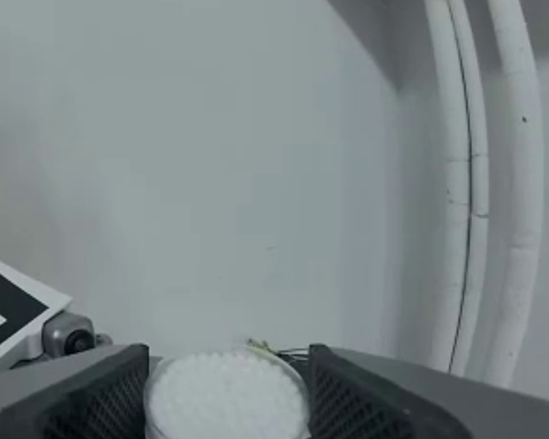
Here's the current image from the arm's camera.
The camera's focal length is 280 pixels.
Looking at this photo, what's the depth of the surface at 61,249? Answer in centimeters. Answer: 51.7 cm
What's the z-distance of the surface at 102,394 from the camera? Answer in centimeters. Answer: 6.5 cm
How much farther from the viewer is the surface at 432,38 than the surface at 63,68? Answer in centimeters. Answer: 29.6 cm
